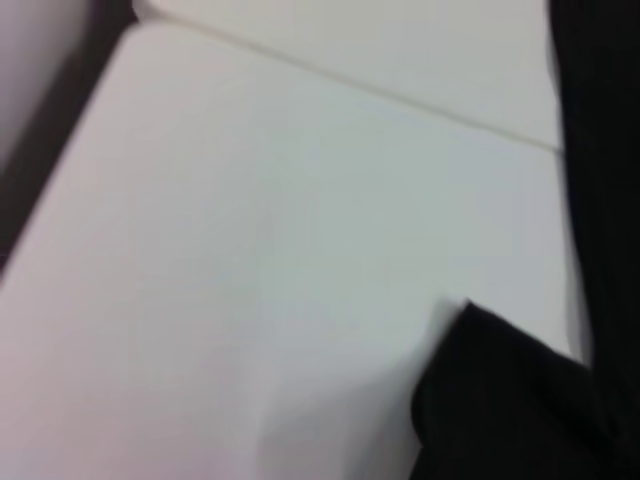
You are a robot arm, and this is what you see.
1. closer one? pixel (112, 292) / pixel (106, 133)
pixel (112, 292)
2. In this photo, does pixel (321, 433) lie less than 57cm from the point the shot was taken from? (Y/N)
Y
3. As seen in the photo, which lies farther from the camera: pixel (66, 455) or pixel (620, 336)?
pixel (620, 336)
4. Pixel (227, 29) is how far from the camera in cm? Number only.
34.5
